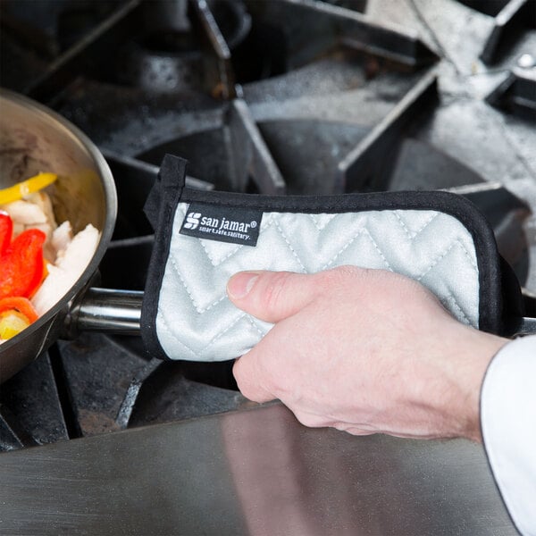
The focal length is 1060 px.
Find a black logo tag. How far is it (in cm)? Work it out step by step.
Position in the image: (222, 223)
Opposite edges: (184, 220), (259, 227)
Span in the image = √((259 − 184)² + (227 − 220)²) = 75 px
Actual span ≈ 3.9 cm
Distance from the camera = focal length × actual span / span in the image = 1060 × 3.9 / 75 = 55.1 cm
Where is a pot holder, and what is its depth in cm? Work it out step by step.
Position in the image: (305, 246)
Opposite edges: (149, 264), (495, 246)
Span in the image = √((495 − 149)² + (264 − 246)²) = 346 px
Actual span ≈ 17.8 cm
Distance from the camera = focal length × actual span / span in the image = 1060 × 17.8 / 346 = 54.5 cm
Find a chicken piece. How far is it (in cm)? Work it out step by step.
Position in the image: (66, 269)
Opposite edges: (37, 312), (96, 229)
Span in the image = √((96 − 37)² + (312 − 229)²) = 102 px
Actual span ≈ 5.8 cm
Distance from the camera = focal length × actual span / span in the image = 1060 × 5.8 / 102 = 60.3 cm
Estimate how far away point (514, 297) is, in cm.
55.4
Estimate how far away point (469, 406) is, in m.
0.484
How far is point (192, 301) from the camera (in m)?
0.546
